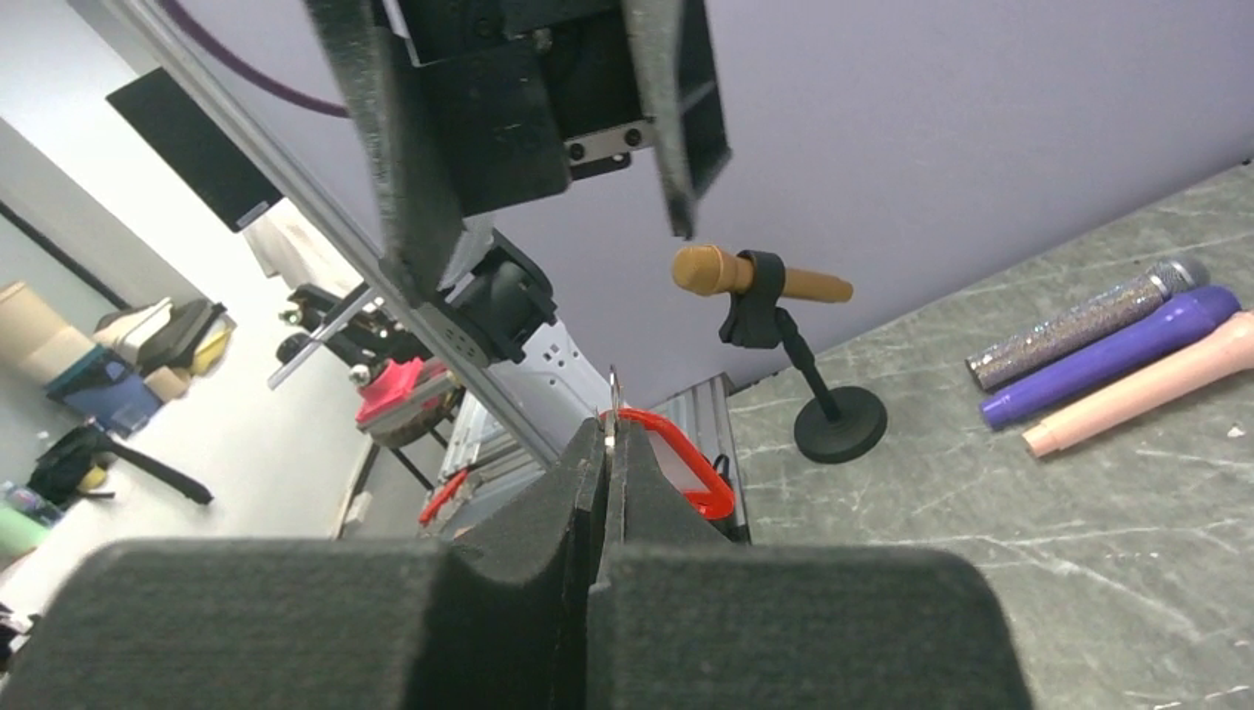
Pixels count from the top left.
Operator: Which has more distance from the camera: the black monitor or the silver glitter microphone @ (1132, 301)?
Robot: Depth comparison of the silver glitter microphone @ (1132, 301) and the black monitor: the farther is the black monitor.
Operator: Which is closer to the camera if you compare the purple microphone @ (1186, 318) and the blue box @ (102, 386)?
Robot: The nearer to the camera, of the purple microphone @ (1186, 318) and the blue box @ (102, 386), is the purple microphone.
